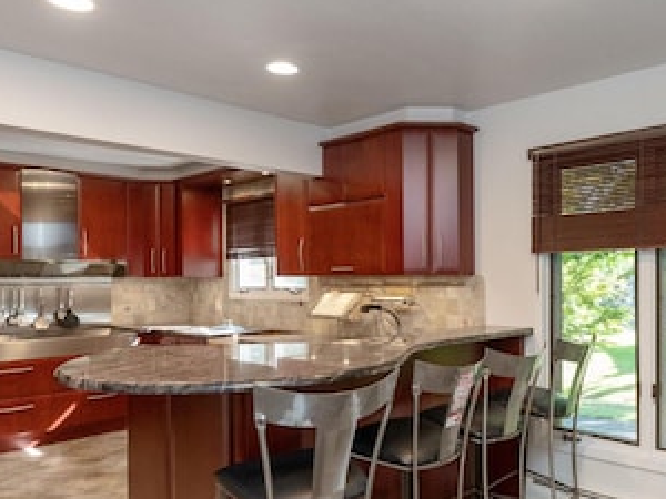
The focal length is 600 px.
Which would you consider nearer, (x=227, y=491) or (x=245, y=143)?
(x=227, y=491)

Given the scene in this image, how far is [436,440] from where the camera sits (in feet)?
7.61

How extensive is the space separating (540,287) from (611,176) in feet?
2.47

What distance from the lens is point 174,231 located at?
20.1 ft

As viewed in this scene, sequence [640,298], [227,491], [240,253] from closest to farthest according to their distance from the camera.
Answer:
[227,491], [640,298], [240,253]

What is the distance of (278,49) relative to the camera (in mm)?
2907

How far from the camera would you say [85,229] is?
224 inches

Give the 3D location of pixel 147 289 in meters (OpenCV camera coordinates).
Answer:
(-1.72, 0.41, 6.34)

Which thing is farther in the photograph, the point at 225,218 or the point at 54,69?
the point at 225,218

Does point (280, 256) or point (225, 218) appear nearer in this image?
point (280, 256)

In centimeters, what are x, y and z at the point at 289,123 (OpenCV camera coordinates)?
(-24, -82, 414)

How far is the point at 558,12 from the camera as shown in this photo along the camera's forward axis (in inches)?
90.9

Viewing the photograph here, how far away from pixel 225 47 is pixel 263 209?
2887mm

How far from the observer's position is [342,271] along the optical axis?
408 cm

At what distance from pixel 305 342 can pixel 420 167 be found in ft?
4.30

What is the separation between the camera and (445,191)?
3.63 metres

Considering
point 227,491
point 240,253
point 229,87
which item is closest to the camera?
point 227,491

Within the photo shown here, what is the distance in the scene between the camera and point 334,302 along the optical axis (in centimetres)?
415

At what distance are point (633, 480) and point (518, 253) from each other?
4.63 feet

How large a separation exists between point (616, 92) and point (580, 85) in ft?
0.73

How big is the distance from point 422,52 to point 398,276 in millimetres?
1540

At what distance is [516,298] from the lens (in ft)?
11.3

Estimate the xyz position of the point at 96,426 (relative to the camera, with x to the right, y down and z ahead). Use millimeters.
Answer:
(-1920, 1522, 5521)
